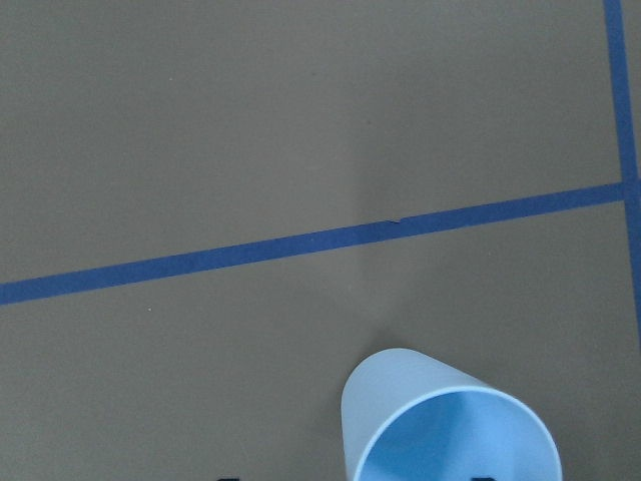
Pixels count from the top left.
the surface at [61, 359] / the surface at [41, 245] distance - 0.055 m.
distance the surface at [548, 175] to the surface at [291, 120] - 0.138 m.
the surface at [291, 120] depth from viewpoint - 0.228 m.
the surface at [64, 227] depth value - 0.218 m.
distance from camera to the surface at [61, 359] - 0.222 m.
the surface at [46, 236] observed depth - 0.217 m.
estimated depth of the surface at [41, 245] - 0.217 m.
